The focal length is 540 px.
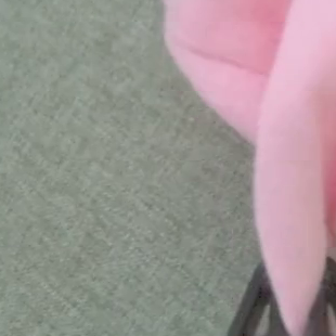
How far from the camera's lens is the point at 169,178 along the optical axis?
0.419 ft

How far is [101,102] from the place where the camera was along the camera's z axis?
13.6 cm

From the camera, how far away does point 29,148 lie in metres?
0.14

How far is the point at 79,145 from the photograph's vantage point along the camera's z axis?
0.450ft

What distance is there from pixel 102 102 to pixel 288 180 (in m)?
0.06

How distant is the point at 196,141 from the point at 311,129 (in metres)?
0.04

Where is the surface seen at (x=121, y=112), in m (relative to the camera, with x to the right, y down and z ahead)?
(-0.010, -0.013, 0.134)

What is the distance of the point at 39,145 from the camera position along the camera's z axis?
0.464 ft

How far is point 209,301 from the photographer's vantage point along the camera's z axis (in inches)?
4.76

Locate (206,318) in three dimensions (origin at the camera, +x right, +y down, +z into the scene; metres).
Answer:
(0.008, 0.034, 0.121)

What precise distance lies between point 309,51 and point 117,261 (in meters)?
0.07

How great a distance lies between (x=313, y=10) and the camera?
89mm

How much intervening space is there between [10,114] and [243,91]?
0.07 meters

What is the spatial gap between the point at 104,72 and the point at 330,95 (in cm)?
6.5

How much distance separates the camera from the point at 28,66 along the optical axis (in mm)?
145

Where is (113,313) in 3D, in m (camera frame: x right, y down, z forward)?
(-0.013, 0.034, 0.130)

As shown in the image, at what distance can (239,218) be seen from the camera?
12.0 cm

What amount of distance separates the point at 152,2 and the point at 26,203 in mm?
57
